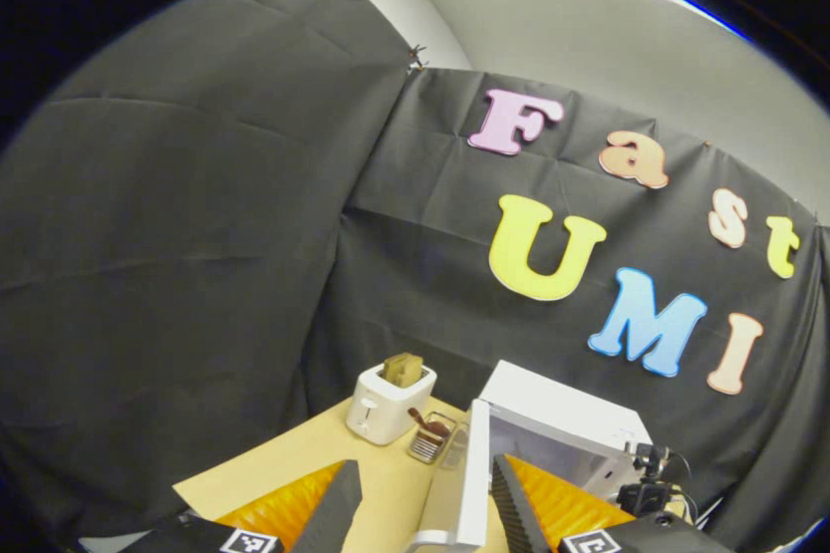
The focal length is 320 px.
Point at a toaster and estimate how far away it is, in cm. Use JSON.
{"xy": [388, 403], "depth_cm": 69.3}
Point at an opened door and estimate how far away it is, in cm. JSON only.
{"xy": [456, 499], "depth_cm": 35.9}
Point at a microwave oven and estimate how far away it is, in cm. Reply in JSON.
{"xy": [562, 424], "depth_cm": 58.4}
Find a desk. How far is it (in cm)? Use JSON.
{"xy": [378, 513], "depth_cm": 52.3}
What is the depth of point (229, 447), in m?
0.903
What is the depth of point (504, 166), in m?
0.944
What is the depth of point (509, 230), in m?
0.966
